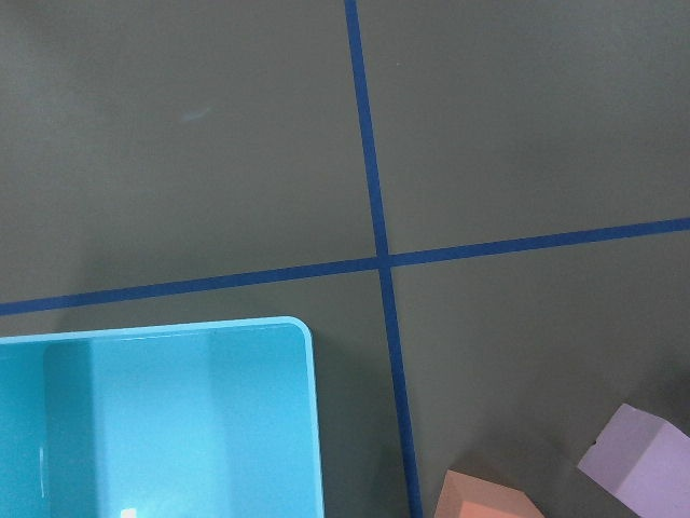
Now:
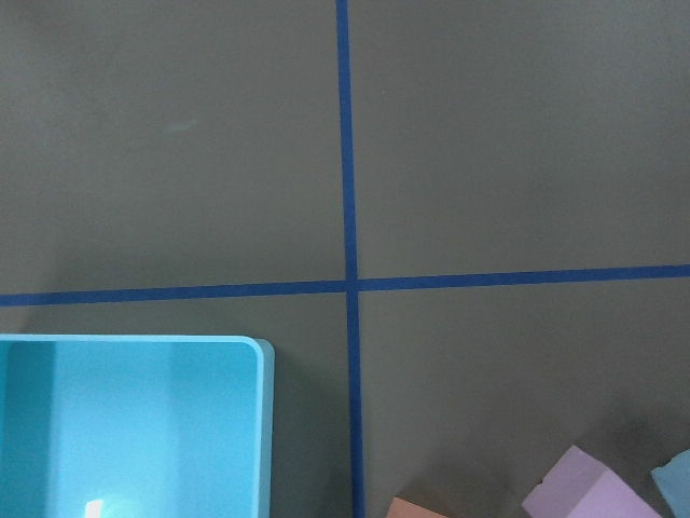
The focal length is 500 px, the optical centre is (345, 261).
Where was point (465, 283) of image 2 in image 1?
[498, 249]
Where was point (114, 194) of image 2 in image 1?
[135, 189]
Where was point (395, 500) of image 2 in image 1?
[448, 472]
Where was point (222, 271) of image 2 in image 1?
[252, 258]
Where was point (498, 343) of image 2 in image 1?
[536, 307]
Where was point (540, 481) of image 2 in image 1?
[594, 442]
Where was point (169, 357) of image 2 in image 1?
[208, 349]
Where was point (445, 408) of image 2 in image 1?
[489, 376]
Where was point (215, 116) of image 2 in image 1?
[229, 101]
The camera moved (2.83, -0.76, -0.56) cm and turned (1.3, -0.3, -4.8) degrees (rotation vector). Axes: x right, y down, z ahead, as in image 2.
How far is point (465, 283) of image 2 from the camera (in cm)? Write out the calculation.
In image 1: (498, 249)
Lens distortion: small
Without the rotation = (498, 249) rotated by (-1.3, 0.3, 4.8) degrees = (501, 273)
Disparity in x = 501 - 465 = 36 px
Pixels from centre = 501 - 345 = 156 px
Depth = (focal length · move right - pixels from centre · move ahead) / disparity = (500 · 2.83 - 156 · (-0.56)) / 36 = (1415 - (-87.36)) / 36 = 1502.36 / 36 = 41.7 cm
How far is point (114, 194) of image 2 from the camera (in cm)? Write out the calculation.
In image 1: (135, 189)
Lens distortion: small
Without the rotation = (135, 189) rotated by (-1.3, 0.3, 4.8) degrees = (145, 184)
Disparity in x = 145 - 114 = 31 px
Pixels from centre = 145 - 345 = -200 px
Depth = (focal length · move right - pixels from centre · move ahead) / disparity = (500 · 2.83 - (-200) · (-0.56)) / 31 = (1415 - 112) / 31 = 1303 / 31 = 42.0 cm
